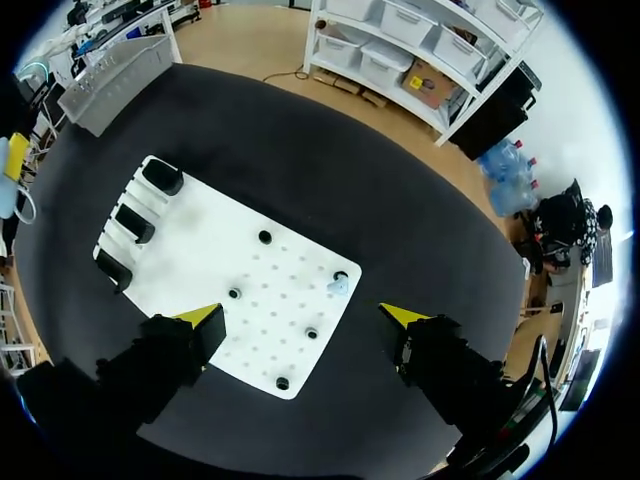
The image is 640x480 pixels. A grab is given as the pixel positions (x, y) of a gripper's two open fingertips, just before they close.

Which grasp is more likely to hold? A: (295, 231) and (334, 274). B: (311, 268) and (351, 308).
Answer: B

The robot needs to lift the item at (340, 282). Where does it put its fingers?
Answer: [[324, 271], [344, 302]]

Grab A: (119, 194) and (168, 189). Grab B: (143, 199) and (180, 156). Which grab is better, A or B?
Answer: B

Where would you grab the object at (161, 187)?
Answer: [[155, 199], [179, 164]]

